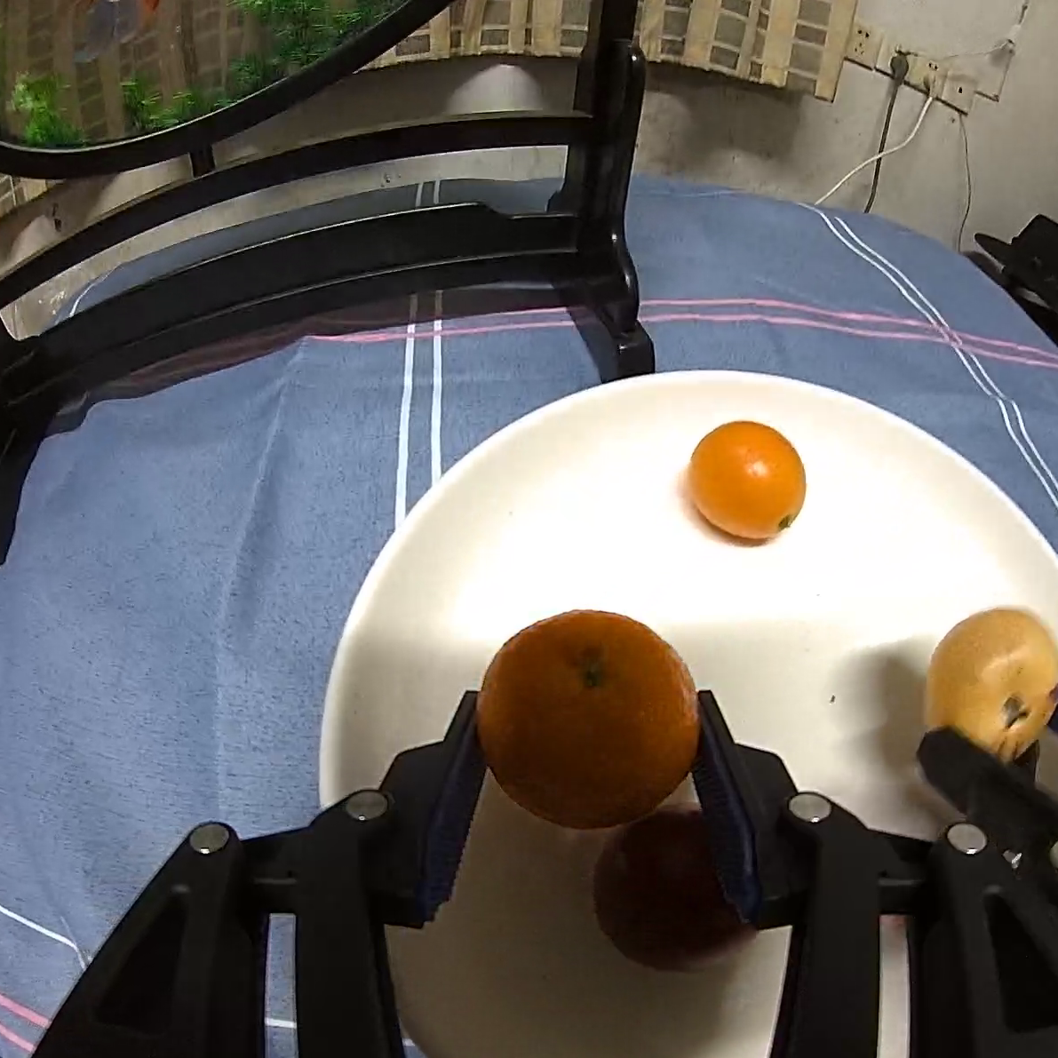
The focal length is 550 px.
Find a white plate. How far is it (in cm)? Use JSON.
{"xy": [424, 569], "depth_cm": 13.8}
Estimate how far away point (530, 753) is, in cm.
9.4
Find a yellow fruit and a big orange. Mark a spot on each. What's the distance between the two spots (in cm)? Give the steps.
Yellow fruit: at (992, 680), depth ≈ 9.9 cm
Big orange: at (587, 716), depth ≈ 9.4 cm
Difference in the image plane ≈ 9.4 cm
Depth difference = 9.9 − 9.4 = 0.5 cm
Distance = √(difference in the image plane² + depth difference²) = √(9.4² + 0.5²) = 9.4 cm
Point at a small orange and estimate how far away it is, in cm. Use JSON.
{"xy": [747, 481], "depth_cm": 15.6}
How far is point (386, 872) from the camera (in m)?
0.07
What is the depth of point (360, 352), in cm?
22.8
